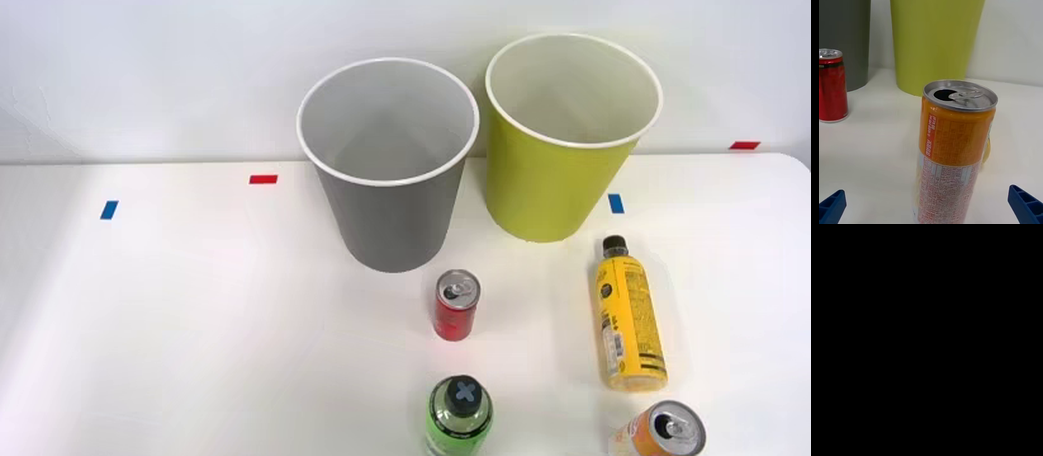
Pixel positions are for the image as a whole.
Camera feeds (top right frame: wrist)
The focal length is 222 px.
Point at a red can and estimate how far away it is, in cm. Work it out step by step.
Location: (827, 85)
Opposite edges: (821, 49), (833, 121)
Apparent span = √((833 - 821)² + (121 - 49)²) = 73 px
Actual span ≈ 11.1 cm
Distance from the camera = focal length × actual span / apparent span = 222 × 11.1 / 73 = 33.8 cm
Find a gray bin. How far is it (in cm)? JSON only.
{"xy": [832, 23], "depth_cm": 37.7}
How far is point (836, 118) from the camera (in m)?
0.355
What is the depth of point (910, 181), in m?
0.263
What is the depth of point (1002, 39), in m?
0.559
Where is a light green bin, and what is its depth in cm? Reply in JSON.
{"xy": [937, 28], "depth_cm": 39.5}
